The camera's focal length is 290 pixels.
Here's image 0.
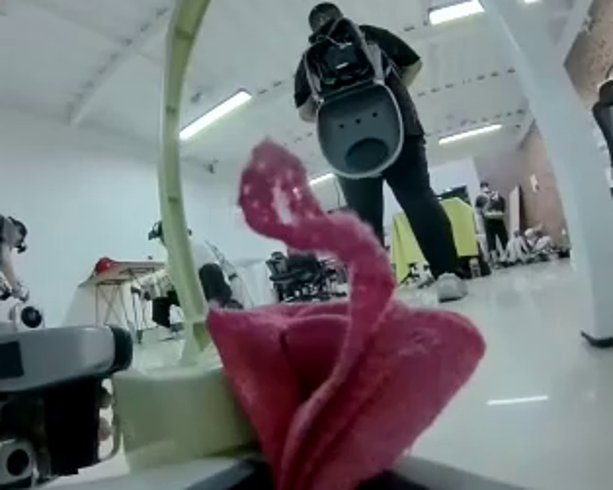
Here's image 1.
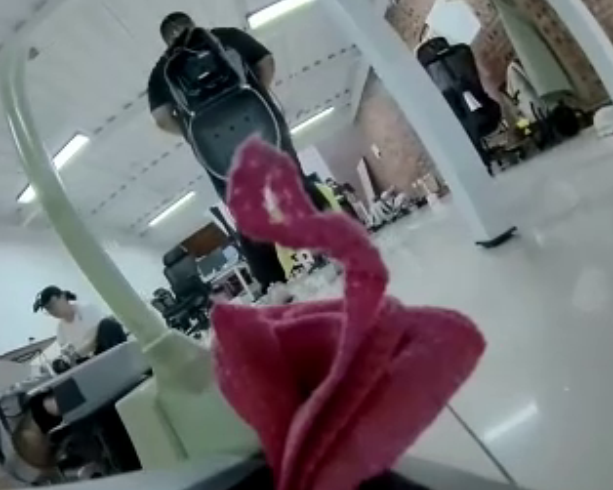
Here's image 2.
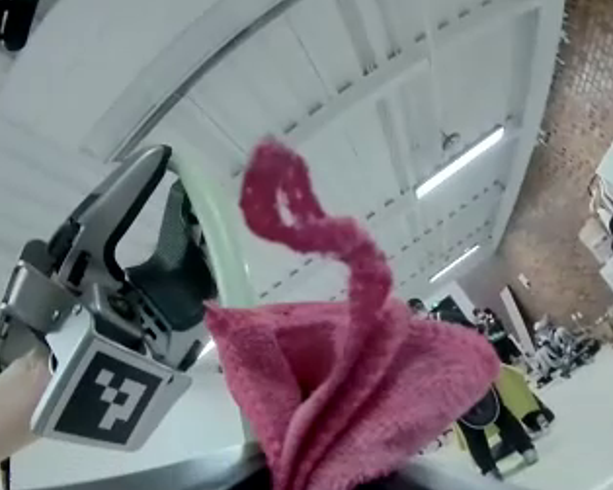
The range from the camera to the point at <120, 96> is 125 cm.
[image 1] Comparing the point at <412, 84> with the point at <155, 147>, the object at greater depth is the point at <155, 147>.
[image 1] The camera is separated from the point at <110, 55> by 249 cm.
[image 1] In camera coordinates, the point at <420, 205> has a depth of 417 cm.
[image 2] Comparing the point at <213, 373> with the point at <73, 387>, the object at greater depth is the point at <213, 373>.
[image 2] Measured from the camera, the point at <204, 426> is 354 cm away.
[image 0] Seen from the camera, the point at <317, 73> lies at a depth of 126 cm.
